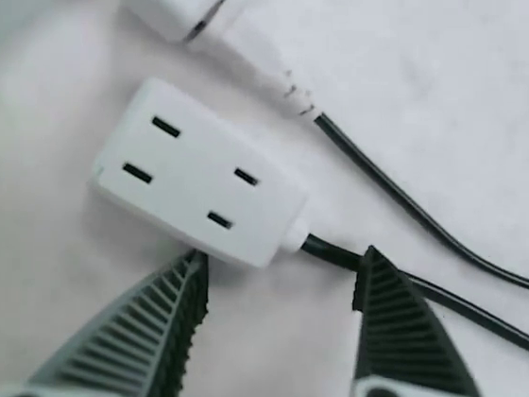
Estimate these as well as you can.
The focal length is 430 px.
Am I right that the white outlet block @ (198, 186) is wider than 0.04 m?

Nope.

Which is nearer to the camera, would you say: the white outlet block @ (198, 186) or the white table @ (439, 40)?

The white outlet block.

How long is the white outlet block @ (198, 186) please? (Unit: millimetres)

55 mm.

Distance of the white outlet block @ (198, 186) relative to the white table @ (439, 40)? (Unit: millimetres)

82 mm.

